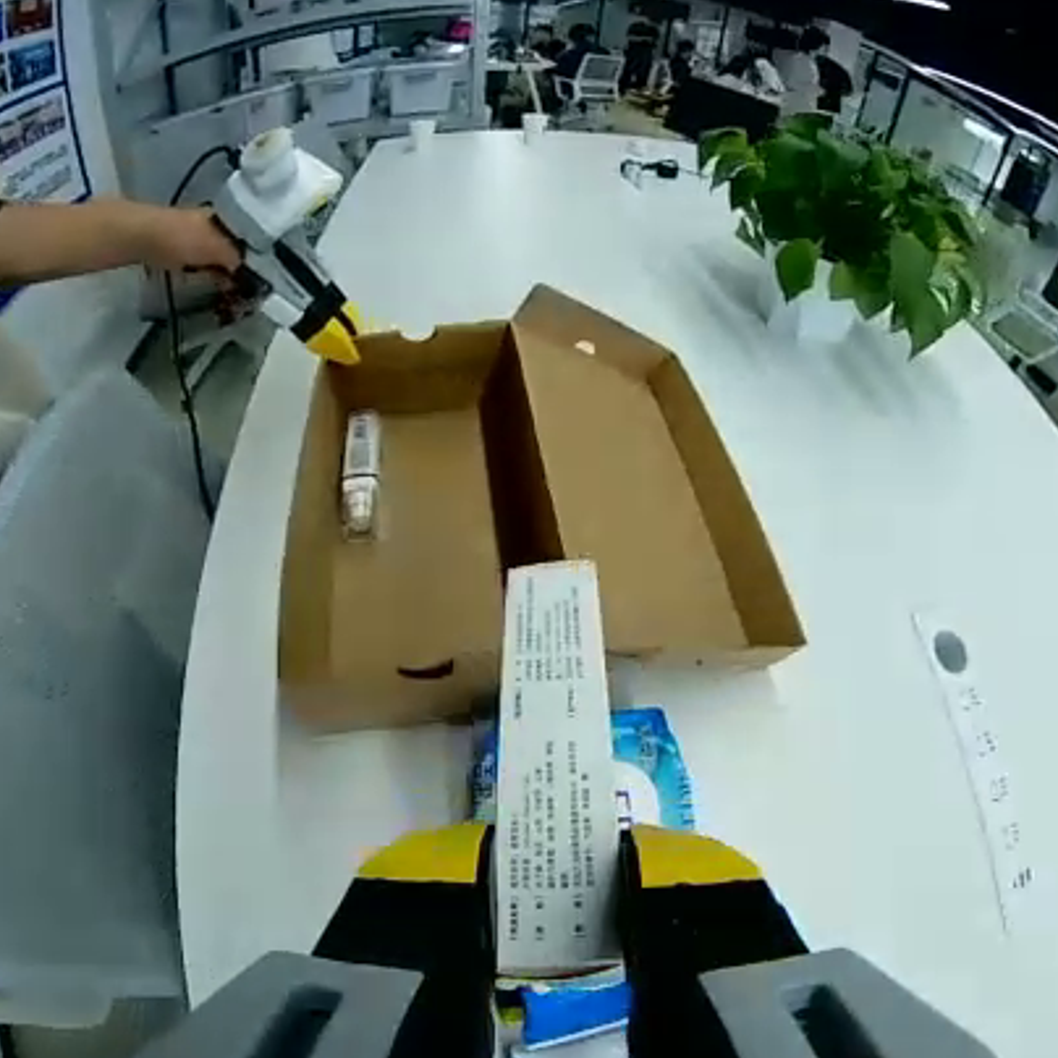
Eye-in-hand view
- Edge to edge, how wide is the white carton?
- 0.026 metres
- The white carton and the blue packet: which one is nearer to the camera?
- the white carton
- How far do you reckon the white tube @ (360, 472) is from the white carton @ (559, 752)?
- 0.331 metres
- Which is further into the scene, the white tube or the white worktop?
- the white worktop
